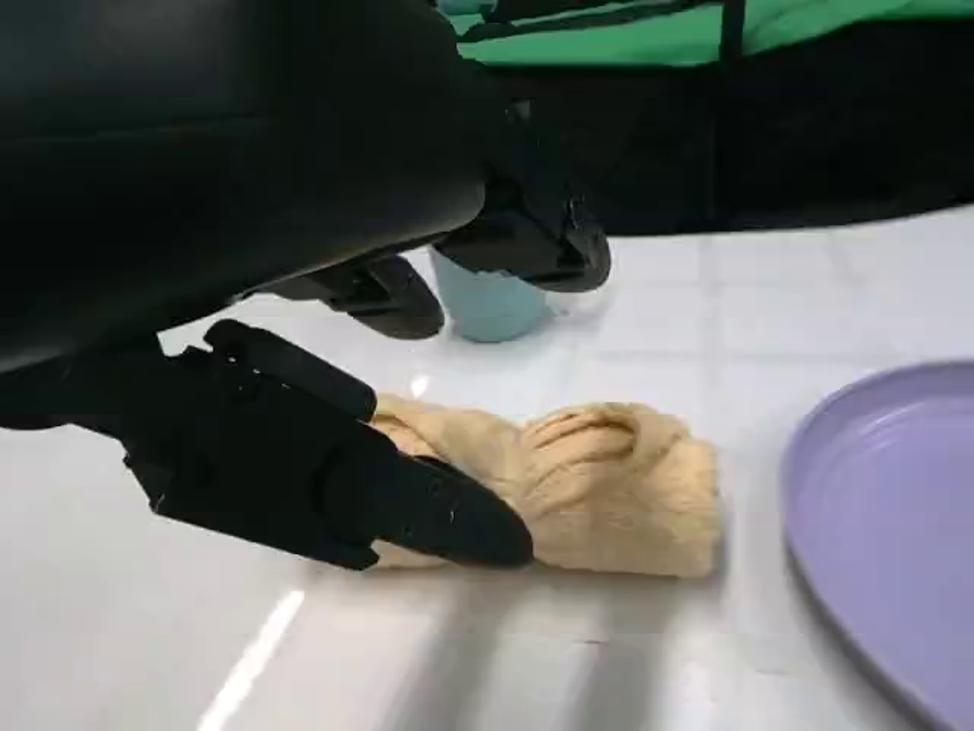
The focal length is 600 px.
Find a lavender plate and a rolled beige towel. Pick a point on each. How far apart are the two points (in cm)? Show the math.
Lavender plate: at (898, 533), depth ~ 22.5 cm
Rolled beige towel: at (609, 485), depth ~ 22.1 cm
Offset across the image ~ 11.3 cm
Depth offset = 22.5 - 22.1 = 0.4 cm
Total distance = sqrt(offset across the image**2 + depth offset**2) = sqrt(11.3**2 + 0.4**2) = 11.3 cm
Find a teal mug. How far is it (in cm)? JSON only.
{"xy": [487, 305], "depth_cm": 38.8}
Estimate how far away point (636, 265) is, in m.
0.46
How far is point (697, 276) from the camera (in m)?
0.43
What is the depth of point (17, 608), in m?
0.28
